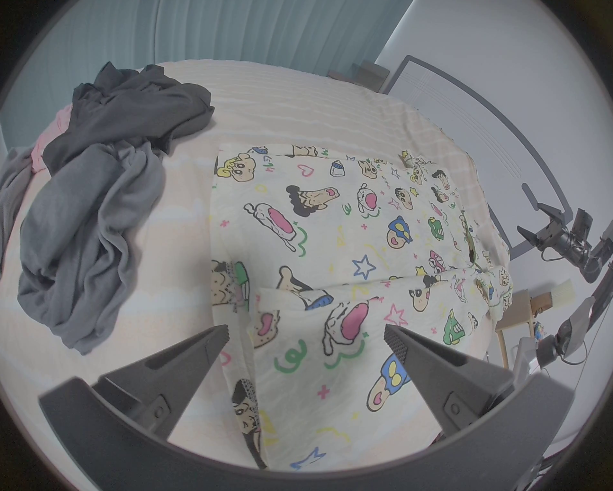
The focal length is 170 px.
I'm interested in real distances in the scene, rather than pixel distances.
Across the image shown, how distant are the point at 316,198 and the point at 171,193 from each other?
0.154 m

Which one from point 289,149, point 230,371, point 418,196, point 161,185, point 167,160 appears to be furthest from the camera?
point 418,196

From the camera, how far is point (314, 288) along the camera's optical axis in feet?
0.405

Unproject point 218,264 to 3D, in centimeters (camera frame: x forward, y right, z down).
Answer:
(11.4, -6.5, 1.4)

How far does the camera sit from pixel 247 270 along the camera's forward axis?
115 millimetres

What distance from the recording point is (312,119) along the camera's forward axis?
0.307 meters

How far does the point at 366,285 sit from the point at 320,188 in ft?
0.401

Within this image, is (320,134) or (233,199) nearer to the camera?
(233,199)

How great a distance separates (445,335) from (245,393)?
0.210 metres

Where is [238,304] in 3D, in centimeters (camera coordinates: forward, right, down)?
(10.4, -4.6, 4.0)

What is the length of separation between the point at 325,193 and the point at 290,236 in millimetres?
82

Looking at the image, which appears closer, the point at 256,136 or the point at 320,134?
the point at 256,136

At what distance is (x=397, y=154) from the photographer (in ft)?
1.212

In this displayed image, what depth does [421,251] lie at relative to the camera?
0.680ft

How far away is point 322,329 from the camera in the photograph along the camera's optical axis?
4.02 inches

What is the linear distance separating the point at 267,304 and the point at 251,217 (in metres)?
0.077

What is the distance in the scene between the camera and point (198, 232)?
12.6 centimetres

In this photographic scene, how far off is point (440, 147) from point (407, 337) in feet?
2.621

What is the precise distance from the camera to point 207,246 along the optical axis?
12.4 centimetres

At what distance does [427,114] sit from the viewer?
0.776 metres

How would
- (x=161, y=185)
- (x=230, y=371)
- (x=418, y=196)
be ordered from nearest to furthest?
(x=230, y=371) → (x=161, y=185) → (x=418, y=196)

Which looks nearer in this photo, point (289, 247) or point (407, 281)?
point (289, 247)

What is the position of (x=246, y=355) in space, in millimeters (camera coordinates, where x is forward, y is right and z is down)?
(93, -39, 71)
